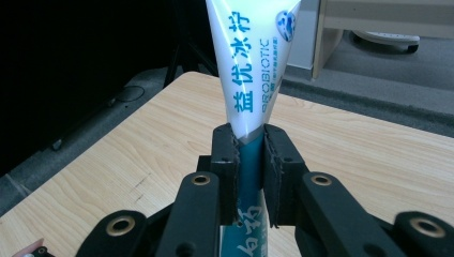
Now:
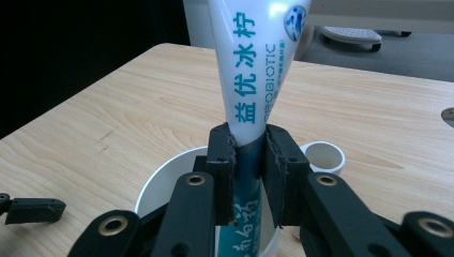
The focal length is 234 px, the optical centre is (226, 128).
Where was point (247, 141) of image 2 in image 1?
moved
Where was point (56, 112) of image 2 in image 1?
[95, 151]
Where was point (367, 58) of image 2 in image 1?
[402, 60]
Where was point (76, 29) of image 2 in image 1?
[107, 35]
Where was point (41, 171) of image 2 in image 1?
[86, 217]
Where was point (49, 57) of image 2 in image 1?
[83, 62]
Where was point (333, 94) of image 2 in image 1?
[356, 152]
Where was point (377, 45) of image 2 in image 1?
[414, 46]
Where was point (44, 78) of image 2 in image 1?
[79, 82]
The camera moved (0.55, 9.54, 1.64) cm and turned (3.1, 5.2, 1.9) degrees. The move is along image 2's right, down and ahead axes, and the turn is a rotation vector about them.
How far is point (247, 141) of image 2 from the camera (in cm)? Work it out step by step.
In image 1: it moved, so can't triangulate
Depth: about 9.2 cm
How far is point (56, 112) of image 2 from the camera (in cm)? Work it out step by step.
In image 1: (95, 151)
Lens distortion: small
Without the rotation = (95, 151) rotated by (-3.1, -5.2, -1.9) degrees = (66, 171)
Parallax in y = 171 - 112 = 59 px
Pixels from centre = 171 - 128 = 43 px
Depth = (focal length * move down - pixels from centre * move ahead) / parallax = (234 * 9.54 - 43 * 1.64) / 59 = (2232.36 - 70.52) / 59 = 2161.84 / 59 = 36.6 cm
